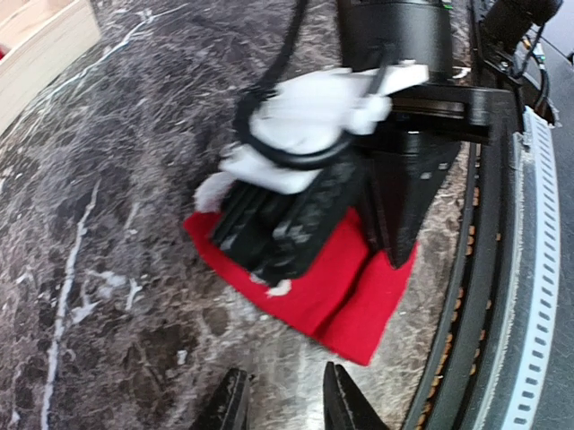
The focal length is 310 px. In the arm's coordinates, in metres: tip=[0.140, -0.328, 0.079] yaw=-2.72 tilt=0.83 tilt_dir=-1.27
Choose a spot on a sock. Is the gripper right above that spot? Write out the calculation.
Sock: pixel (354, 287)
Where the gripper would land: (267, 362)
Offset right in the image ≈ 0.049 m
Offset up in the image ≈ 0.041 m
Image right, in the arm's axes = (cos(yaw), sin(yaw)) = (cos(-2.72), sin(-2.72)) = (-0.912, -0.409)
Image up, in the arm's axes = (-sin(yaw), cos(yaw)) = (0.409, -0.912)
Move = offset right × image right + offset up × image up = 0.049 × (-0.912, -0.409) + 0.041 × (0.409, -0.912) = (-0.028, -0.057) m
Goal = tip + move = (0.140, -0.328) + (-0.028, -0.057) = (0.112, -0.385) m
Distance to move = √((-0.028)² + (-0.057)²) = 0.064 m
Lined up (within 0.02 m)? 0.064 ≥ 0.02, so no
